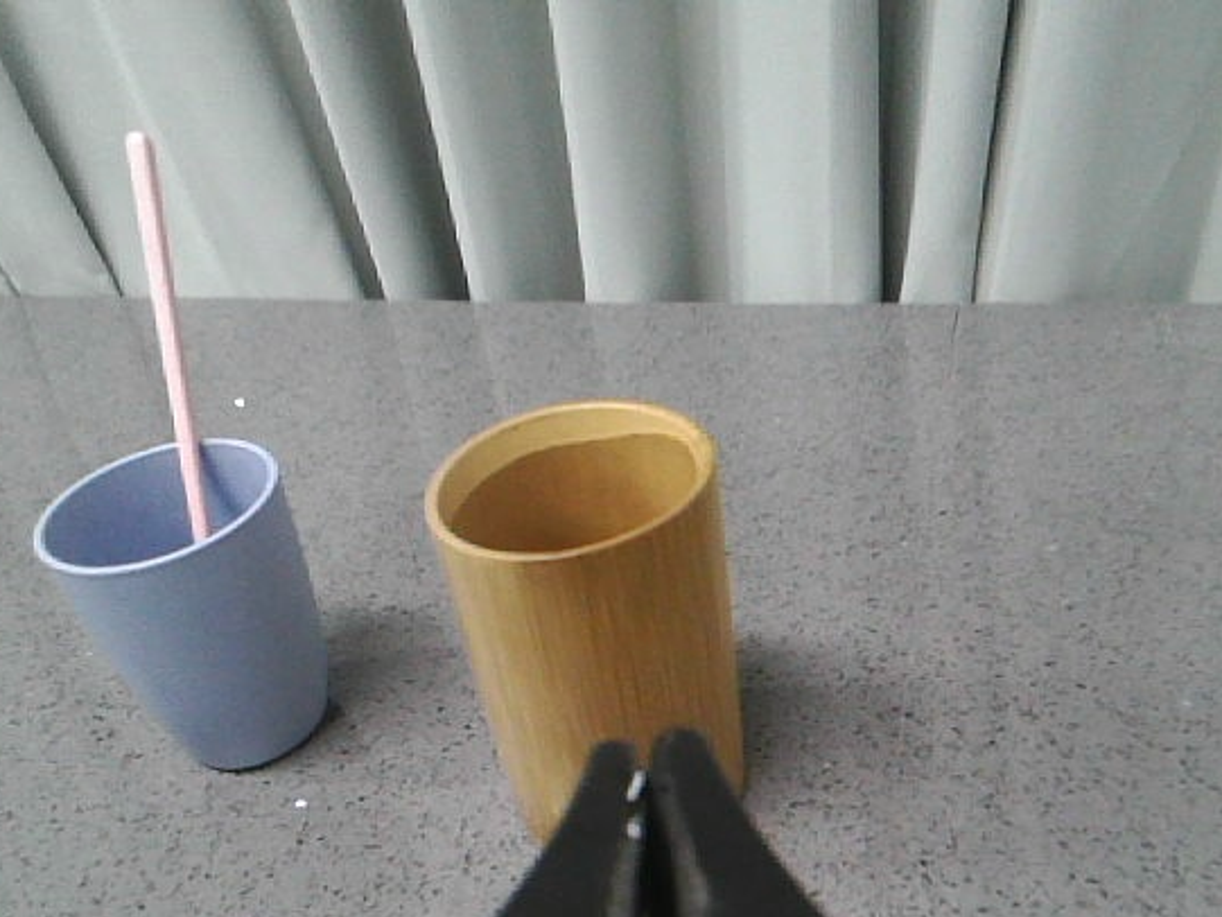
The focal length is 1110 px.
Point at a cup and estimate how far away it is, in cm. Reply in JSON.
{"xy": [208, 626], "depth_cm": 36.1}
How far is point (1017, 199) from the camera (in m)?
0.610
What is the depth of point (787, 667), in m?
0.422
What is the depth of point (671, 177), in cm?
68.0
